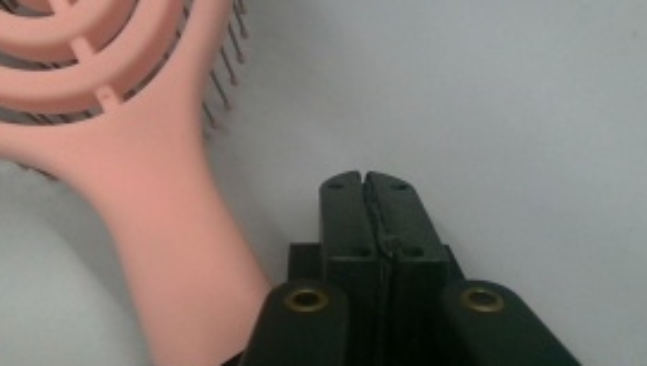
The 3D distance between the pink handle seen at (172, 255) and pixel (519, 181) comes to 8.0 cm.
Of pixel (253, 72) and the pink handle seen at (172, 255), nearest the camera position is the pink handle seen at (172, 255).
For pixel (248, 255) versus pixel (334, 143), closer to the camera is pixel (248, 255).
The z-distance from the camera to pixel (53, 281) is 10.2 cm.
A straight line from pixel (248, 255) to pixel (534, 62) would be 9.2 cm long.
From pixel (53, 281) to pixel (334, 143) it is 6.6 cm.
